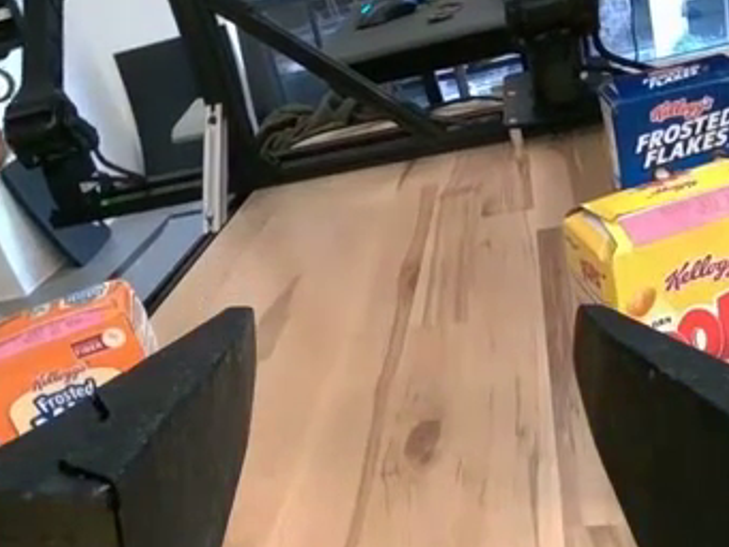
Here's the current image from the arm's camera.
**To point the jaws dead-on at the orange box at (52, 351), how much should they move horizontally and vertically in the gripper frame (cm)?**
It's 14.1 centimeters left and 10.2 centimeters down.

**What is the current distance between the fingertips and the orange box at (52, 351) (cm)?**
Around 23.6 centimeters, I'd say.

